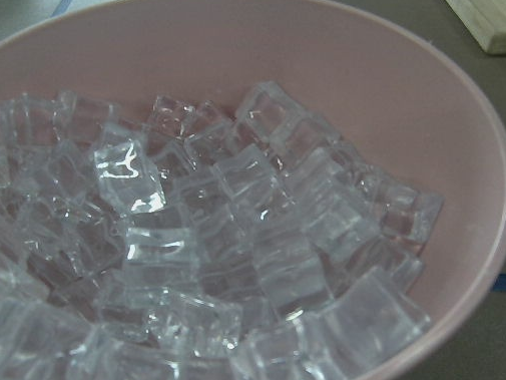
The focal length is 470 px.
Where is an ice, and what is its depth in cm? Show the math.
Pixel: (127, 174)
Opposite edges: (120, 144), (136, 212)
Size in the image = sqrt((136 - 120)^2 + (212 - 144)^2) = 70 px
Actual size ≈ 2.8 cm
Depth = focal length * actual size / size in the image = 470 * 2.8 / 70 = 18.8 cm
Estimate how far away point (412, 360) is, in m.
0.10
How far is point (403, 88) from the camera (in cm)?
19.3
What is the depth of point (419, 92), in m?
0.19
